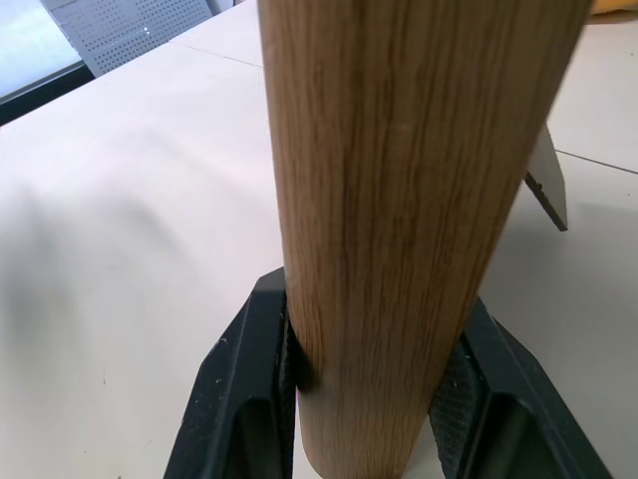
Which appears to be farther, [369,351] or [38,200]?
[38,200]

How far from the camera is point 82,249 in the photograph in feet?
0.845

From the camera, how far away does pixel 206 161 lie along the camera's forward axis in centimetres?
30.2

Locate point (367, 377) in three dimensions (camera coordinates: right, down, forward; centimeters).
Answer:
(0.9, 2.3, 6.6)

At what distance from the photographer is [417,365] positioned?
0.211 feet

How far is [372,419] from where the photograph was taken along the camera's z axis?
0.074m

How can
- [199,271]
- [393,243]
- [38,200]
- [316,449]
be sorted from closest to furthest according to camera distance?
[393,243]
[316,449]
[199,271]
[38,200]

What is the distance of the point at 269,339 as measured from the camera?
6.1cm

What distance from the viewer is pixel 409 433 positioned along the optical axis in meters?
0.081

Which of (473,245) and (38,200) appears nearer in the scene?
(473,245)

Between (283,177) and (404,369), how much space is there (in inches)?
1.47

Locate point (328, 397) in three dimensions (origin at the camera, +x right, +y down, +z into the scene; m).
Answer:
(0.003, 0.029, 0.071)

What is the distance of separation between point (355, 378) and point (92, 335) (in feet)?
0.590

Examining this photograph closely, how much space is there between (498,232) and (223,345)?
45 millimetres

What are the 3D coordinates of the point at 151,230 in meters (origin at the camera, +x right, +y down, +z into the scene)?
(-0.105, -0.006, 0.253)

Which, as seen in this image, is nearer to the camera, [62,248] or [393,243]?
[393,243]

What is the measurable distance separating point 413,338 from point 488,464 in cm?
2.3

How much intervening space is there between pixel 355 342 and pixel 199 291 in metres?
0.154

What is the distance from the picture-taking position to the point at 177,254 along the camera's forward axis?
22.7 cm

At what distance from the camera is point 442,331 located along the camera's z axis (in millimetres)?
60

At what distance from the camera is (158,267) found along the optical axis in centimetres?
22.3

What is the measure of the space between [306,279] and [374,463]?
0.056m

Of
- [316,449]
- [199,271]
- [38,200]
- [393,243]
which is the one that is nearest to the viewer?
[393,243]
